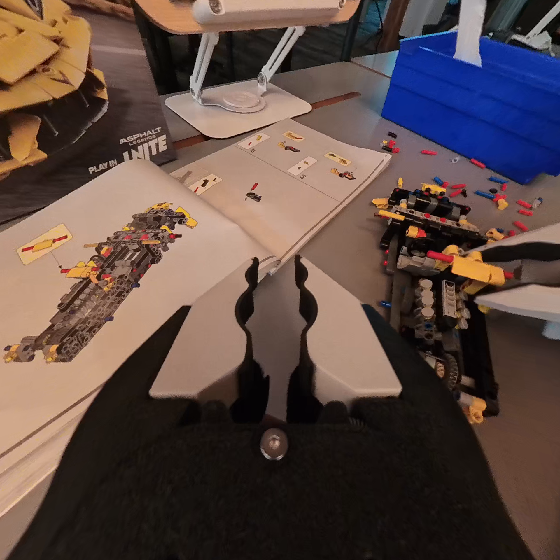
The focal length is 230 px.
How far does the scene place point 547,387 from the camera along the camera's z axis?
0.186 meters

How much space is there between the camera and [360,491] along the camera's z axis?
4.3 cm

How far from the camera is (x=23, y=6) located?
167 mm

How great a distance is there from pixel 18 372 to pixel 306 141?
1.348ft

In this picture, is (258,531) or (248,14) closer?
(258,531)

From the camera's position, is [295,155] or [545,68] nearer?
[295,155]

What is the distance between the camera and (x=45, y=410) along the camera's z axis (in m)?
0.148

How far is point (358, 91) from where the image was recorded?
513mm

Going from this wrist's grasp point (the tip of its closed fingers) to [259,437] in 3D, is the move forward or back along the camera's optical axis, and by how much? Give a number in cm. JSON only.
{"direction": "back", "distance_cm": 10.2}

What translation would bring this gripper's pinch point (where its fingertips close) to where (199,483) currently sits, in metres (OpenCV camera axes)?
(-0.015, 0.053, -0.109)

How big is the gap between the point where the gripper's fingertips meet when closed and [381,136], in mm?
384

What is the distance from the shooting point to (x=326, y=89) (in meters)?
0.504

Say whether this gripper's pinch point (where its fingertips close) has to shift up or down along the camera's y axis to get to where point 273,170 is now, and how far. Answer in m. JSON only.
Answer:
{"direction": "up", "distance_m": 0.132}

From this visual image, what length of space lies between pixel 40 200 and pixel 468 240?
0.423 metres

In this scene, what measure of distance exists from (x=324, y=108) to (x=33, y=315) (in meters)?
0.522

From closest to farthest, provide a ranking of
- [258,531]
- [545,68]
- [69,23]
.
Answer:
[258,531], [69,23], [545,68]

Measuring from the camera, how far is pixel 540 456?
0.522 feet

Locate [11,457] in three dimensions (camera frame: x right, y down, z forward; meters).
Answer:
(-0.154, 0.102, 0.135)

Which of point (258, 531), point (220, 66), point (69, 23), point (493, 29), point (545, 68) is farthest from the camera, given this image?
point (493, 29)

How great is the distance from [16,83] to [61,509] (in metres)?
0.292

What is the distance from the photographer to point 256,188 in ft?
0.948

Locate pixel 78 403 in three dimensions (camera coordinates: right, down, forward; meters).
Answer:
(-0.130, 0.080, 0.152)

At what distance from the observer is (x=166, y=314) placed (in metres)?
0.184

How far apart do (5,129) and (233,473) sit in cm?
30.9

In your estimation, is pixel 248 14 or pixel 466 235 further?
pixel 248 14

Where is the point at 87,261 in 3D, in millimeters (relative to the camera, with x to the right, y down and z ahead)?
(-166, -16, 203)

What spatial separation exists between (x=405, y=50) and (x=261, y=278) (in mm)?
447
